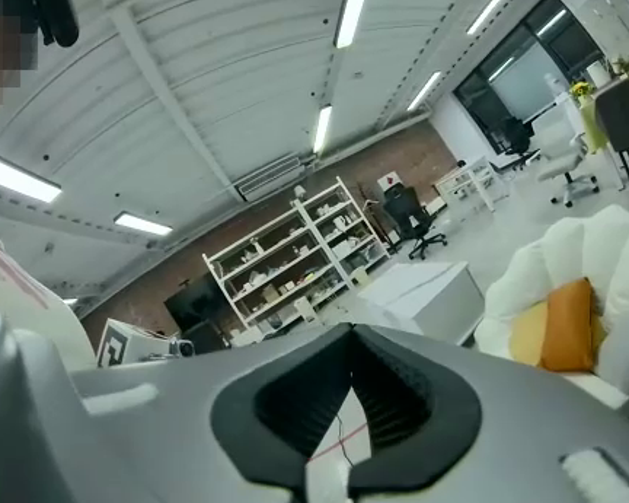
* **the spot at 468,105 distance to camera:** 3.746 m
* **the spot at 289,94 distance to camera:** 2.458 m
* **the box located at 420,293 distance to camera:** 1.197 m
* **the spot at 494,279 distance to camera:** 1.416 m
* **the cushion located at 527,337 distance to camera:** 0.589 m
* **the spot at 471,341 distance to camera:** 1.084 m
